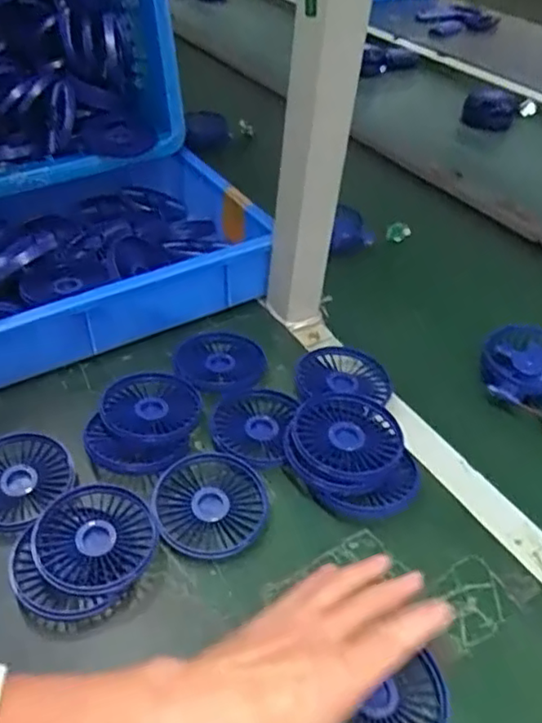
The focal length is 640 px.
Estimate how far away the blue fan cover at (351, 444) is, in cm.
51.8
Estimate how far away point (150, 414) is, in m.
0.548
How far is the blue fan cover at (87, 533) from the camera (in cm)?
47.0
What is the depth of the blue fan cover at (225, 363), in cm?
61.0
